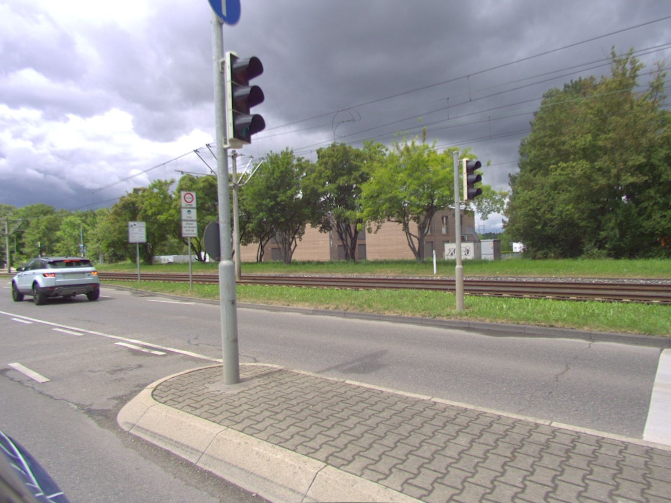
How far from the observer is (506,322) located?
744 cm

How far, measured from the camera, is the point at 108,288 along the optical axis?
48.9 ft

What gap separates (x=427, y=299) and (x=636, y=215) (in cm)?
2119

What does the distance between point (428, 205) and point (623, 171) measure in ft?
40.4

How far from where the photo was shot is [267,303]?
11816mm

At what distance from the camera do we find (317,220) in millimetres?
29554

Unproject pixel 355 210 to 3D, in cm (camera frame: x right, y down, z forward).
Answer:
(131, -255, 2693)

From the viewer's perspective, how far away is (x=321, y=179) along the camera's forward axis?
2922 cm

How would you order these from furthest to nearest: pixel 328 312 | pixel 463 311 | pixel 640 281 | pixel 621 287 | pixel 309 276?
pixel 309 276 > pixel 640 281 > pixel 621 287 > pixel 328 312 > pixel 463 311

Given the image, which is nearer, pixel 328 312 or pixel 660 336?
pixel 660 336

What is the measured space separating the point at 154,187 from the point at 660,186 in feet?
128

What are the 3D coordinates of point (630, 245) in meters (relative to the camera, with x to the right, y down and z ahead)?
(17.96, -0.33, 24.70)

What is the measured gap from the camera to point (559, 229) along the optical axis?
1092 inches

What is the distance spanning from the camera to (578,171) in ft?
80.0

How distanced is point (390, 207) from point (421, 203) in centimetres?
239

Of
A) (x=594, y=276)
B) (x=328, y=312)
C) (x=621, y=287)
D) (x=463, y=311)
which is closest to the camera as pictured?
(x=463, y=311)

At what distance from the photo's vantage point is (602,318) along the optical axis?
682 centimetres

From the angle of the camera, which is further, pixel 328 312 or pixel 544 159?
pixel 544 159

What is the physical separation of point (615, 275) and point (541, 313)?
10.4m

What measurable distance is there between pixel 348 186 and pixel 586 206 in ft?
49.9

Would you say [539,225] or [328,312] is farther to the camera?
[539,225]

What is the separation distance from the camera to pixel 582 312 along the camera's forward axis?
7.34 meters

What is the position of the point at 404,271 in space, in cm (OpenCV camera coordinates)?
(367, 106, 2207)
